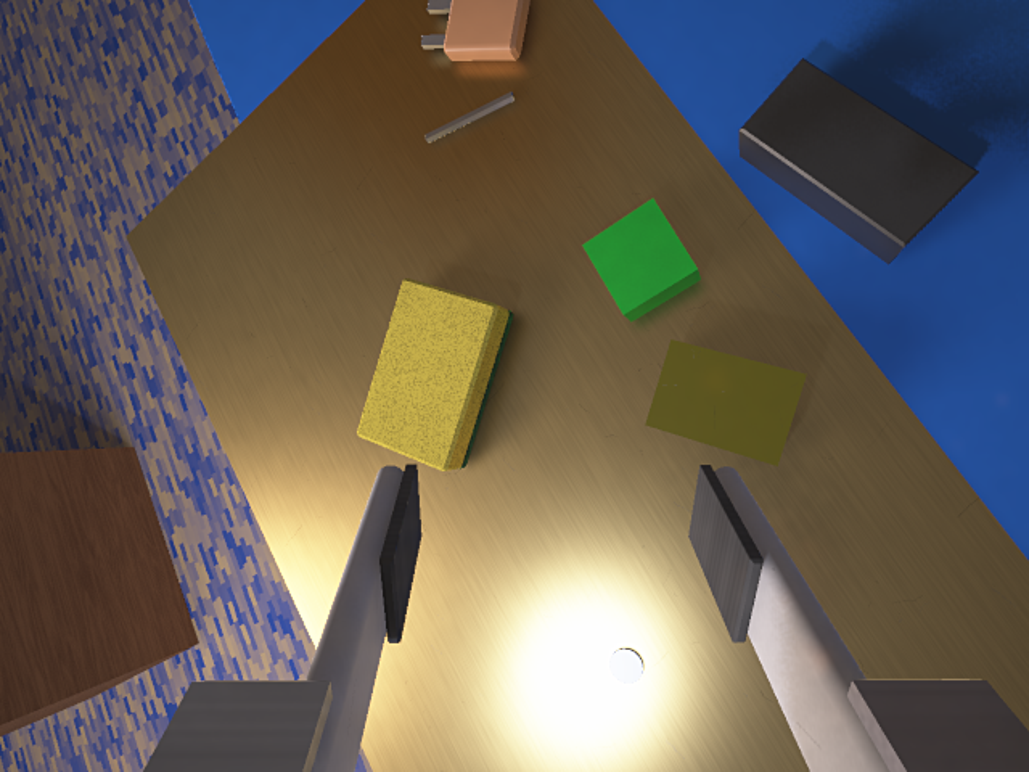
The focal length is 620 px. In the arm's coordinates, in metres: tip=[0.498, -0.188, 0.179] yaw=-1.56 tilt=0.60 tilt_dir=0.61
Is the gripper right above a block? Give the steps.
Block: at (725, 401)
Spot straight below the gripper: (675, 448)
Error right in the image ≈ 0.026 m
Error up in the image ≈ 0.025 m
Image right, in the arm's axes = (cos(yaw), sin(yaw)) = (cos(-1.56), sin(-1.56)) = (0.011, -1.000)
Image up, in the arm's axes = (-sin(yaw), cos(yaw)) = (1.000, 0.011)
Move = error right * image right + error up * image up = 0.026 * (0.011, -1.000) + 0.025 * (1.000, 0.011) = (0.025, -0.026) m
Goal = tip + move = (0.498, -0.188) + (0.025, -0.026) = (0.523, -0.214) m
Length of the move = sqrt(0.025^2 + (-0.026)^2) = 0.036 m
Lined up (within 0.02 m)? 0.036 >= 0.02, so no
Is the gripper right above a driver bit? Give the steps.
Driver bit: at (470, 118)
Spot straight below the gripper: (675, 448)
Error right in the image ≈ -0.118 m
Error up in the image ≈ 0.197 m
Image right, in the arm's axes = (cos(yaw), sin(yaw)) = (cos(-1.56), sin(-1.56)) = (0.011, -1.000)
Image up, in the arm's axes = (-sin(yaw), cos(yaw)) = (1.000, 0.011)
Move = error right * image right + error up * image up = -0.118 * (0.011, -1.000) + 0.197 * (1.000, 0.011) = (0.196, 0.120) m
Goal = tip + move = (0.498, -0.188) + (0.196, 0.120) = (0.694, -0.068) m
Length of the move = sqrt(0.196^2 + 0.120^2) = 0.230 m
Lined up (within 0.02 m)? 0.230 >= 0.02, so no
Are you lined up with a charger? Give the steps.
Charger: at (479, 29)
Spot straight below the gripper: (675, 448)
Error right in the image ≈ -0.107 m
Error up in the image ≈ 0.245 m
Image right, in the arm's axes = (cos(yaw), sin(yaw)) = (cos(-1.56), sin(-1.56)) = (0.011, -1.000)
Image up, in the arm's axes = (-sin(yaw), cos(yaw)) = (1.000, 0.011)
Move = error right * image right + error up * image up = -0.107 * (0.011, -1.000) + 0.245 * (1.000, 0.011) = (0.244, 0.110) m
Goal = tip + move = (0.498, -0.188) + (0.244, 0.110) = (0.742, -0.078) m
Length of the move = sqrt(0.244^2 + 0.110^2) = 0.268 m
Lined up (within 0.02 m)? 0.268 >= 0.02, so no
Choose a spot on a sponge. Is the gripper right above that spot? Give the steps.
Sponge: at (434, 375)
Spot straight below the gripper: (675, 448)
Error right in the image ≈ -0.129 m
Error up in the image ≈ 0.040 m
Image right, in the arm's axes = (cos(yaw), sin(yaw)) = (cos(-1.56), sin(-1.56)) = (0.011, -1.000)
Image up, in the arm's axes = (-sin(yaw), cos(yaw)) = (1.000, 0.011)
Move = error right * image right + error up * image up = -0.129 * (0.011, -1.000) + 0.040 * (1.000, 0.011) = (0.039, 0.129) m
Goal = tip + move = (0.498, -0.188) + (0.039, 0.129) = (0.537, -0.059) m
Length of the move = sqrt(0.039^2 + 0.129^2) = 0.135 m
Lined up (within 0.02 m)? 0.135 >= 0.02, so no
